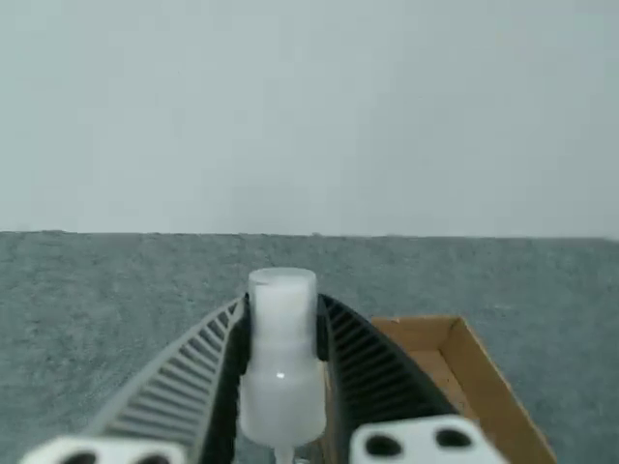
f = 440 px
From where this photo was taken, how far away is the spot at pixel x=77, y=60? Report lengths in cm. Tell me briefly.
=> 37.9 centimeters, roughly.
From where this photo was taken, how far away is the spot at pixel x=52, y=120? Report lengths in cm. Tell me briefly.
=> 40.1 centimeters, roughly.
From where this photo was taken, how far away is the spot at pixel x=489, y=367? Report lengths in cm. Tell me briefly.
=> 35.0 centimeters, roughly.
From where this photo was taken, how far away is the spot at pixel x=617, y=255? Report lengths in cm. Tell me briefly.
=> 59.9 centimeters, roughly.
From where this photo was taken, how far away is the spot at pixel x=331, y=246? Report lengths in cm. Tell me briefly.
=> 51.1 centimeters, roughly.
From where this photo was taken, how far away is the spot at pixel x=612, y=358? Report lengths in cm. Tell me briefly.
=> 41.9 centimeters, roughly.
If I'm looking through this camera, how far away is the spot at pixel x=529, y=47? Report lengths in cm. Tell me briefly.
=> Looks like 46.9 centimeters.
